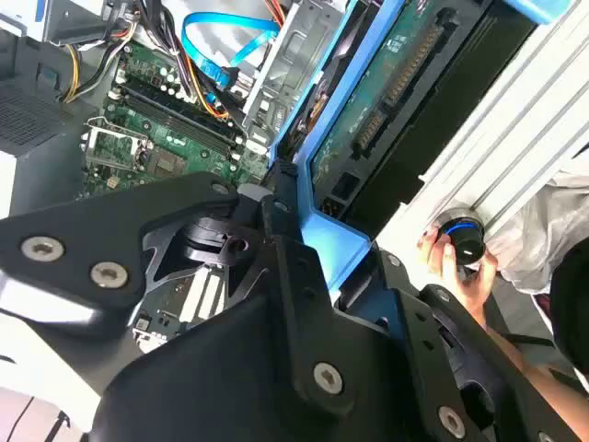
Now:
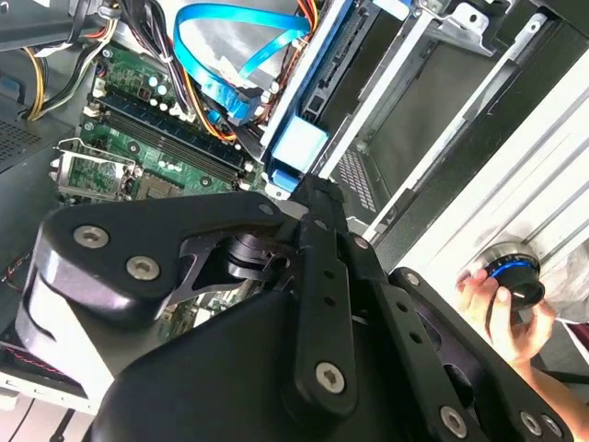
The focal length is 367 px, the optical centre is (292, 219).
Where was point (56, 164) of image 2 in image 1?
[85, 137]
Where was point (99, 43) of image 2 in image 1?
[122, 41]
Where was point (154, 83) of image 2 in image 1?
[164, 72]
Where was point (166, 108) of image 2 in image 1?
[173, 92]
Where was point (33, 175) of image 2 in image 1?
[66, 146]
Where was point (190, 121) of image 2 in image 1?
[193, 102]
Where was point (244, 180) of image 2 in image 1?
[235, 151]
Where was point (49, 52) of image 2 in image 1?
[88, 47]
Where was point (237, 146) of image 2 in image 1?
[230, 123]
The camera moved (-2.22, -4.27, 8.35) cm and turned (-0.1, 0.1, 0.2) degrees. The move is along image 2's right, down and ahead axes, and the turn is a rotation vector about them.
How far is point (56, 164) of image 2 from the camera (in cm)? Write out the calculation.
Same point in image 1: (85, 137)
Lens distortion: small
Without the rotation = (85, 137) rotated by (0.1, -0.1, -0.2) degrees = (84, 137)
Disparity in x = 84 - 56 = 28 px
Pixels from centre = 84 - 292 = -208 px
Depth = (focal length * move right - pixels from centre * move ahead) / disparity = (367 * (-2.22) - (-208) * 8.35) / 28 = (-814.74 - (-1736.8)) / 28 = 922.06 / 28 = 32.9 cm
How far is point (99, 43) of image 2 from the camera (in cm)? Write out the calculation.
Same point in image 1: (122, 41)
Lens distortion: small
Without the rotation = (122, 41) rotated by (0.1, -0.1, -0.2) degrees = (120, 41)
Disparity in x = 120 - 99 = 21 px
Pixels from centre = 120 - 292 = -172 px
Depth = (focal length * move right - pixels from centre * move ahead) / disparity = (367 * (-2.22) - (-172) * 8.35) / 21 = (-814.74 - (-1436.2)) / 21 = 621.46 / 21 = 29.6 cm
